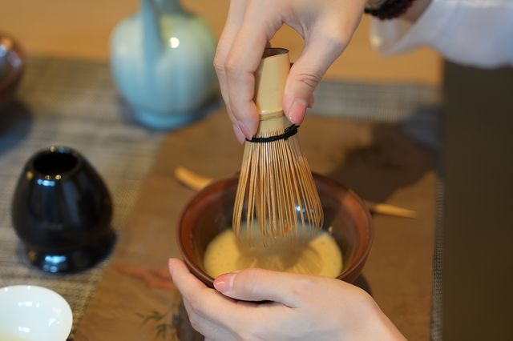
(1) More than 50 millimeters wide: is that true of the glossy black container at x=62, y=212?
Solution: Yes
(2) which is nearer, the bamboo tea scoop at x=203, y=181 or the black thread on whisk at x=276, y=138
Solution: The black thread on whisk
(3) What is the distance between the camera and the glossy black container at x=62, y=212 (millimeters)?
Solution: 579 millimeters
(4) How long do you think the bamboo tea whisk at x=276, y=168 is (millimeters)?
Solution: 111 millimeters
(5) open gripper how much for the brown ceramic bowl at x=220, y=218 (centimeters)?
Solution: 11.7 centimeters
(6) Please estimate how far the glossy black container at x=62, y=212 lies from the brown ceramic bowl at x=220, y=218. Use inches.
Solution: 3.9 inches
